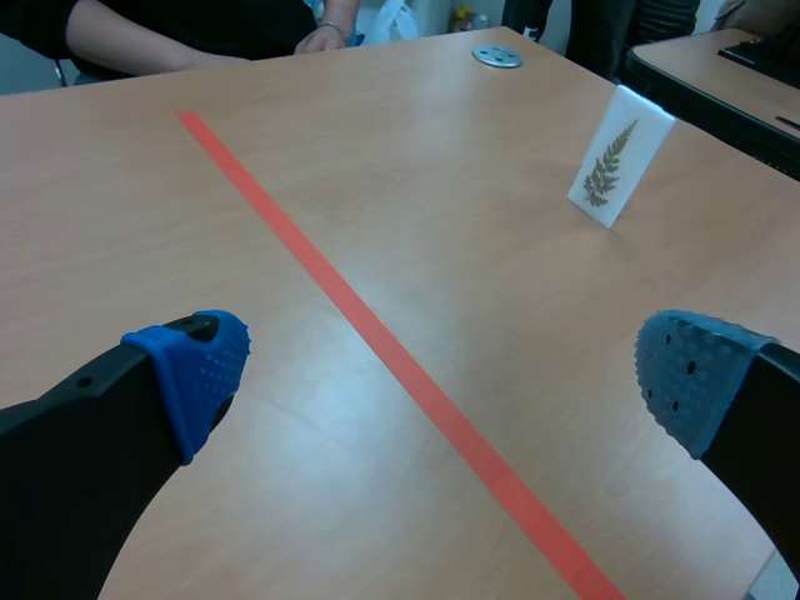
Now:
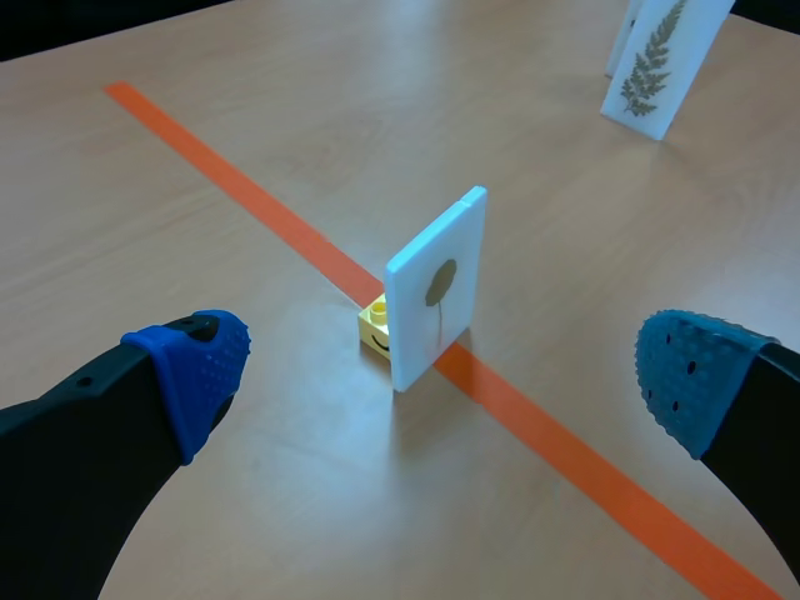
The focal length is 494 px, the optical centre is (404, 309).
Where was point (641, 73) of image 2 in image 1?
[599, 173]
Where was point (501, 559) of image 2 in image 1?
[409, 504]
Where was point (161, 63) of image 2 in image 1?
[224, 100]
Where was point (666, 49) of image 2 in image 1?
[618, 159]
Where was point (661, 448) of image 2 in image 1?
[540, 452]
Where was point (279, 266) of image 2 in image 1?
[290, 278]
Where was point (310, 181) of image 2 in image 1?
[325, 217]
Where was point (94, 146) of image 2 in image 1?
[164, 161]
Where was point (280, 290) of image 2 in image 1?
[288, 295]
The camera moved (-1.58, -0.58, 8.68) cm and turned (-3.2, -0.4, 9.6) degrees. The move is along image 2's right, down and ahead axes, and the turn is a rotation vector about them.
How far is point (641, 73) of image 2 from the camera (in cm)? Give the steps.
Match in image 1: (599, 173)
Lens distortion: small
Corrected for the turn = (599, 173) rotated by (3.2, 0.4, -9.6) degrees = (578, 111)
Disparity in x = 578 − 641 = -63 px
Pixels from centre = 578 − 404 = 174 px
Depth = (focal length × move right − pixels from centre × move ahead) / disparity = (494 × (-1.58) − 174 × 8.68) / (-63) = (-780.52 − 1510.32) / (-63) = -2290.84 / (-63) = 36.4 cm
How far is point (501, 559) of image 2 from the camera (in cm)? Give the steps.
Match in image 1: (409, 504)
Lens distortion: small
Corrected for the turn = (409, 504) rotated by (3.2, 0.4, -9.6) degrees = (442, 469)
Disparity in y = 469 − 559 = -90 px
Pixels from centre = 469 − 309 = 160 px
Depth = (focal length × move down − pixels from centre × move ahead) / disparity = (494 × (-0.58) − 160 × 8.68) / (-90) = (-286.52 − 1388.8) / (-90) = -1675.32 / (-90) = 18.6 cm
